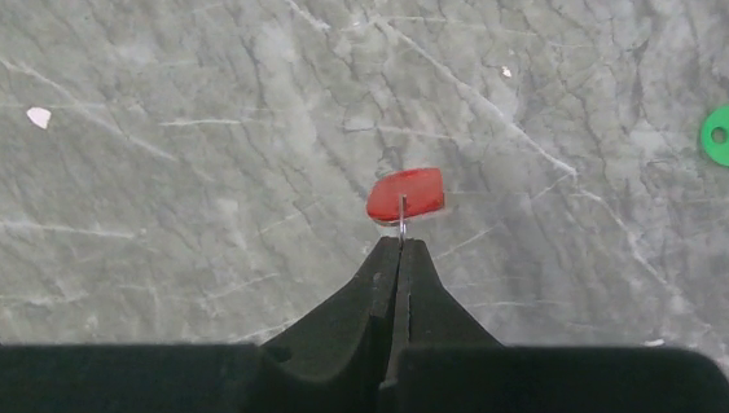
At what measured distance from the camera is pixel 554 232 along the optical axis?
0.707 feet

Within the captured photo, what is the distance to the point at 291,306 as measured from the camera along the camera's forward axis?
0.804 feet

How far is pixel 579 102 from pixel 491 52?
3.7cm

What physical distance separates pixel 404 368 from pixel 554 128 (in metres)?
0.185

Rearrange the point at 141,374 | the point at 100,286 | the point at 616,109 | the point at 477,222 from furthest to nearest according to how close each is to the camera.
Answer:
the point at 100,286 → the point at 477,222 → the point at 616,109 → the point at 141,374

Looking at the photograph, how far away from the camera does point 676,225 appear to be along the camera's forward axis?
0.678ft

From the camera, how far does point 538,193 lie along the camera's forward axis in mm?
211

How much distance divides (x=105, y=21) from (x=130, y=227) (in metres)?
0.082

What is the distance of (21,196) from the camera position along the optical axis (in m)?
0.246

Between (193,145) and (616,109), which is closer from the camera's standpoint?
(616,109)

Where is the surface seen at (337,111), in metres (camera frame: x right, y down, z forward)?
(-0.010, -0.036, 0.212)

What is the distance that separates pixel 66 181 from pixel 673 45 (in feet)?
0.788

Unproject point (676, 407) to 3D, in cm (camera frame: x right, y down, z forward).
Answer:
(1.7, 1.1, 3.0)

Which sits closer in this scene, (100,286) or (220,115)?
(220,115)

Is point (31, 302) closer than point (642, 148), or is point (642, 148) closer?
point (642, 148)

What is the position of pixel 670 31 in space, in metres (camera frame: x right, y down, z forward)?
(0.107, -0.061, 0.183)

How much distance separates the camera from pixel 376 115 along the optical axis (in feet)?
0.690

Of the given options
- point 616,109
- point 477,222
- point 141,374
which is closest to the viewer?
point 141,374

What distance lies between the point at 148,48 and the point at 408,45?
3.83 inches

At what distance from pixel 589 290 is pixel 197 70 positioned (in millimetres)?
176

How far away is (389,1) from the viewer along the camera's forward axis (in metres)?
0.195

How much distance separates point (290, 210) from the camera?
0.229 m

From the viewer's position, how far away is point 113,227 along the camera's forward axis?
9.62 inches
